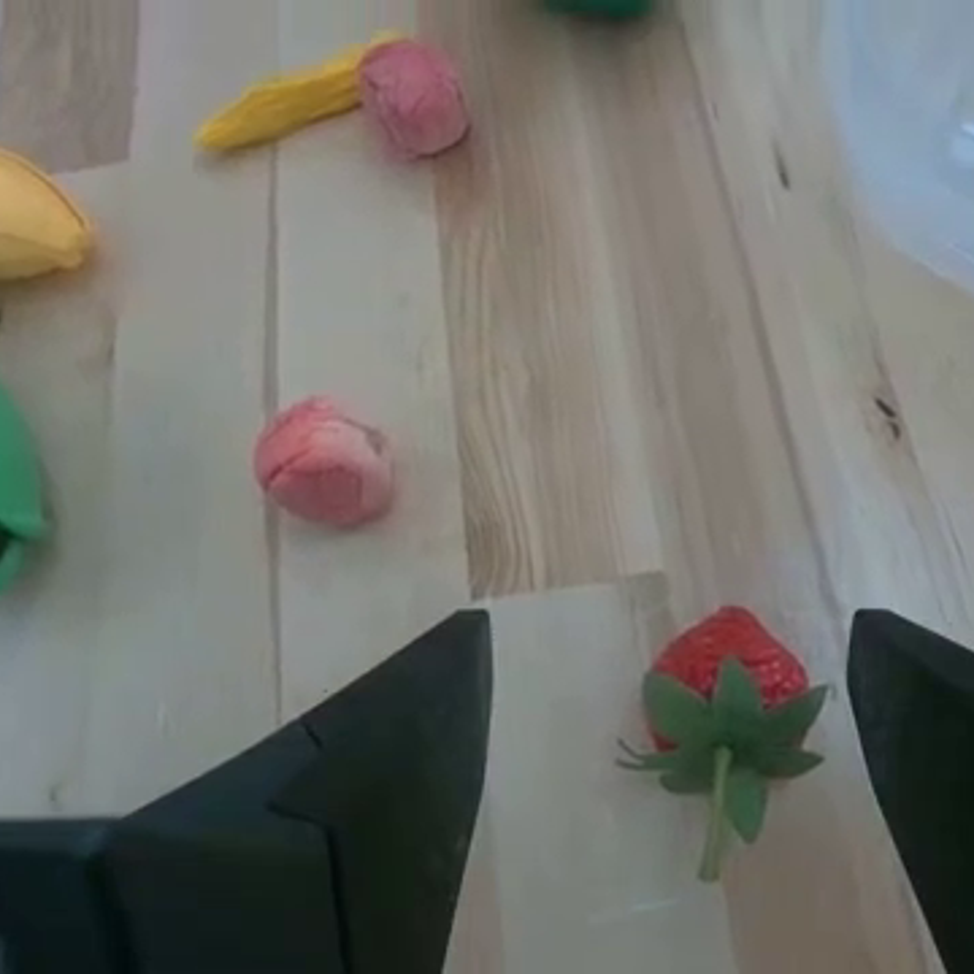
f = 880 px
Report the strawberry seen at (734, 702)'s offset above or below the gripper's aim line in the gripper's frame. 3.6 centimetres down
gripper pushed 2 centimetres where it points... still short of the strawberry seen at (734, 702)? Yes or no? yes
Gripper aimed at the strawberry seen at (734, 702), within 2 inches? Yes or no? yes
